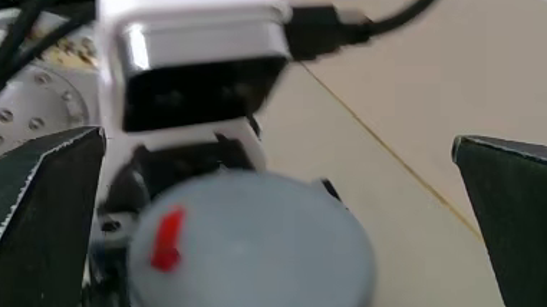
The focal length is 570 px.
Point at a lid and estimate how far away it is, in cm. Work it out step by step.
Location: (269, 280)
Endpoints: (129, 267), (373, 267)
Size in the image = 373 − 129 = 244 px
Physical size ≈ 4.9 cm
Depth = focal length × physical size / size in the image = 570 × 4.9 / 244 = 11.4 cm
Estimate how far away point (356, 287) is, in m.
0.108
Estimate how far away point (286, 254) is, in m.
0.114
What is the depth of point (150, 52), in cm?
13.5
